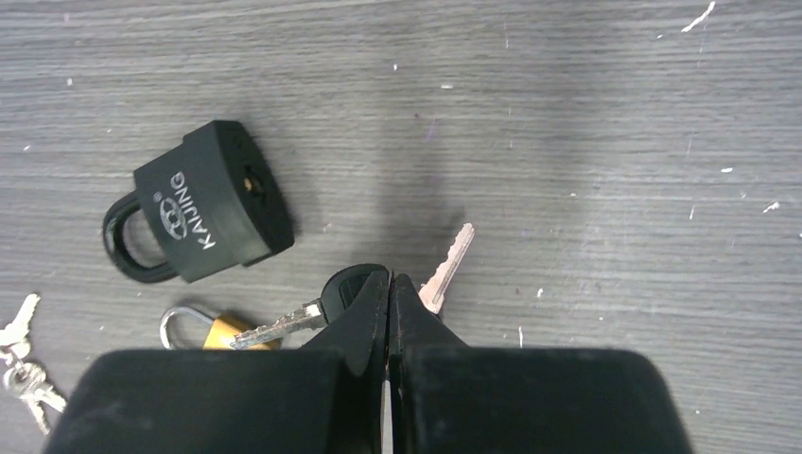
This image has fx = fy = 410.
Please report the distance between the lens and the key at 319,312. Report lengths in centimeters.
14.9 cm
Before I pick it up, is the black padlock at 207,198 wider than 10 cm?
no
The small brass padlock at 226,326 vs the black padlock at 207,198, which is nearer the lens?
the black padlock
